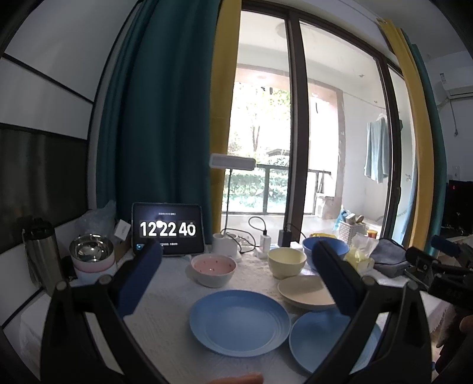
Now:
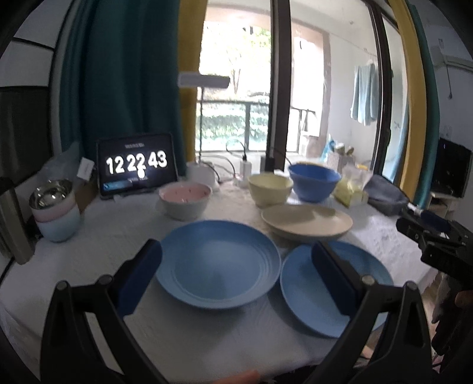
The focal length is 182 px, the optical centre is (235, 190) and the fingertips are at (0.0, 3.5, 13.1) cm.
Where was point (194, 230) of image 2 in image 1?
[220, 297]
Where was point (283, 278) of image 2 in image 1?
[291, 337]
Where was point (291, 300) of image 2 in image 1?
[297, 354]
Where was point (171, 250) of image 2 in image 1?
[203, 312]
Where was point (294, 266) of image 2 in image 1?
[302, 328]
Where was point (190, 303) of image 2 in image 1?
[216, 351]
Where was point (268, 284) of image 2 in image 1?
[279, 342]
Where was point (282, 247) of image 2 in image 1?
[293, 313]
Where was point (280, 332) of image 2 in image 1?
[287, 375]
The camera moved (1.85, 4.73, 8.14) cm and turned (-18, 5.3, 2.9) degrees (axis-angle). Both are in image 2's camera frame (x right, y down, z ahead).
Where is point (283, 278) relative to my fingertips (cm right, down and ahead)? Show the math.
Match in image 1: (291, 337)
Lens distortion: too large to triangulate
Depth ≈ 22.2 cm
Right of the camera ≈ 6.6 cm
Down from the camera ≈ 12.1 cm
From the fingertips = (right, down, depth) - fingertips = (6.6, 12.1, 22.2) - (0.0, 3.5, 13.1) = (6.6, 8.6, 9.1) cm
If I closed now, would that point be between the fingertips? no
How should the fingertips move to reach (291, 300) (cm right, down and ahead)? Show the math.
Match in image 1: (297, 354)
Lens distortion: too large to triangulate
Depth ≈ 20.0 cm
Right of the camera ≈ 7.5 cm
Down from the camera ≈ 14.7 cm
From the fingertips = (right, down, depth) - fingertips = (7.5, 14.7, 20.0) - (0.0, 3.5, 13.1) = (7.5, 11.2, 6.9) cm
If I closed now, would that point be between the fingertips? no
